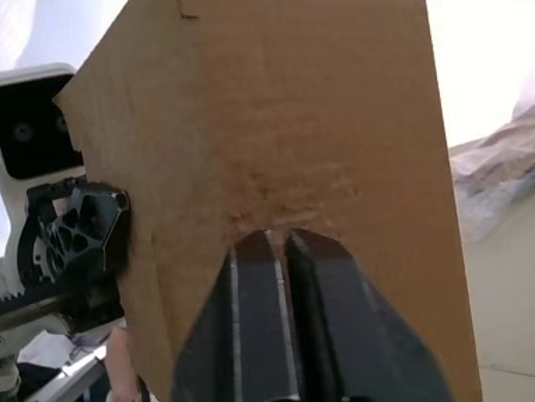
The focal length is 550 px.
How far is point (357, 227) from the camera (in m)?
0.12
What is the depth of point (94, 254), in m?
0.17
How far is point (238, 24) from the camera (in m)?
0.11
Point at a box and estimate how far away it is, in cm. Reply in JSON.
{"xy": [251, 100], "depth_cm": 10.8}
